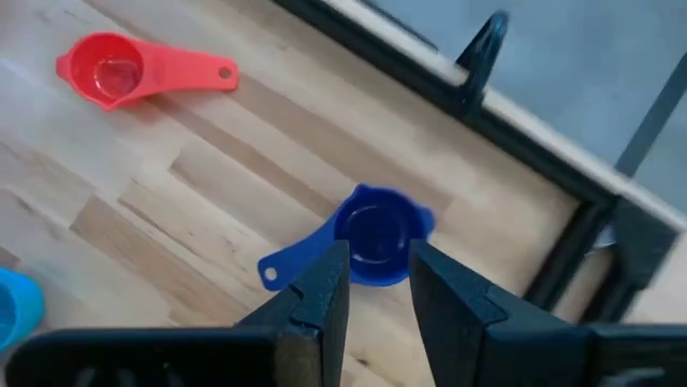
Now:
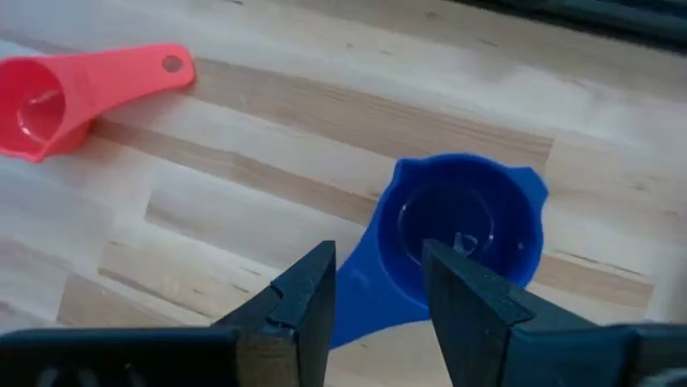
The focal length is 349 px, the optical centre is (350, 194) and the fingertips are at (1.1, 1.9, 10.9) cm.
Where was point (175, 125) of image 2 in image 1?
[211, 113]
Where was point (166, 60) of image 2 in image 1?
[222, 69]
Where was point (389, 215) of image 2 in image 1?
[342, 216]
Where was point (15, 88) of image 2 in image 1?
[100, 52]
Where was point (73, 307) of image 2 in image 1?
[87, 221]
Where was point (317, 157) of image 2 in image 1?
[305, 166]
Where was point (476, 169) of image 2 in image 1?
[400, 201]
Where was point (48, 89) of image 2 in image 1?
[124, 59]
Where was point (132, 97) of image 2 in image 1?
[190, 87]
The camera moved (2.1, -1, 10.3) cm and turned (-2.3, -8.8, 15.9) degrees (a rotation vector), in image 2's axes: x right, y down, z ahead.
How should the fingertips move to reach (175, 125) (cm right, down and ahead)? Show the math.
In image 1: (211, 113)
Lens distortion: small
Without the rotation = (211, 113) rotated by (2.3, 8.8, -15.9) degrees = (251, 135)
Shift in x = 251 − 175 = 76 px
Pixels from centre = 251 − 350 = -99 px
Depth = (focal length × move right − pixels from centre × move ahead) / shift = (349 × 2.1 − (-99) × 10.3) / 76 = (732.9 − (-1019.7)) / 76 = 1752.6 / 76 = 23.1 cm
Right of the camera = (x − centre x) × depth / focal length = (175 − 350) × 23.1 / 349 = -11.6 cm
Down from the camera = (y − centre y) × depth / focal length = (125 − 194) × 23.1 / 349 = -4.6 cm
Offset = (right, down, depth) − fingertips = (-11.6, -4.6, 23.1) − (1.1, 1.9, 10.9) = (-12.7, -6.5, 12.2) cm
Would the fingertips close on that exact spot? no
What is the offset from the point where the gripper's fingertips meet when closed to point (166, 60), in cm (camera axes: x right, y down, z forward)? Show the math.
In image 1: (222, 69)
Lens distortion: small
Without the rotation = (222, 69) rotated by (2.3, 8.8, -15.9) degrees = (249, 91)
Shift in x = 249 − 166 = 83 px
Pixels from centre = 249 − 350 = -101 px
Depth = (focal length × move right − pixels from centre × move ahead) / shift = (349 × 2.1 − (-101) × 10.3) / 83 = (732.9 − (-1040.3)) / 83 = 1773.2 / 83 = 21.4 cm
Right of the camera = (x − centre x) × depth / focal length = (166 − 350) × 21.4 / 349 = -11.3 cm
Down from the camera = (y − centre y) × depth / focal length = (60 − 194) × 21.4 / 349 = -8.2 cm
Offset = (right, down, depth) − fingertips = (-11.3, -8.2, 21.4) − (1.1, 1.9, 10.9) = (-12.4, -10.1, 10.5) cm
Would the fingertips close on that exact spot? no
